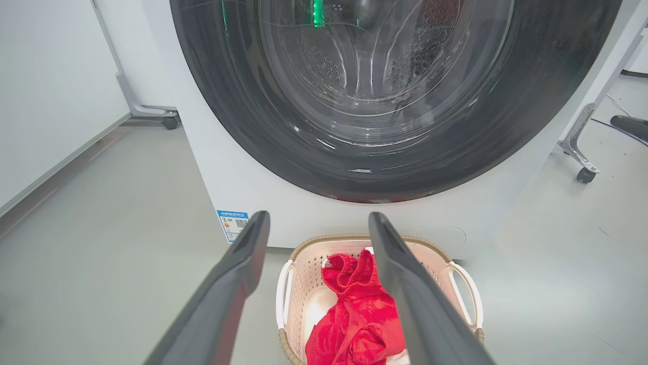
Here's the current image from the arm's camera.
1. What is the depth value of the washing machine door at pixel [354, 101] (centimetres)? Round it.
About 37 cm
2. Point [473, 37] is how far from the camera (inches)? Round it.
About 12 in
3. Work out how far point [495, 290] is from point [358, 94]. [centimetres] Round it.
About 49 cm
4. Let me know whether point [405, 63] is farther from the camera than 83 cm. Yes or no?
No
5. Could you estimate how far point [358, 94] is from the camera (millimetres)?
About 369 mm
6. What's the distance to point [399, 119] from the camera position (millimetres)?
About 372 mm
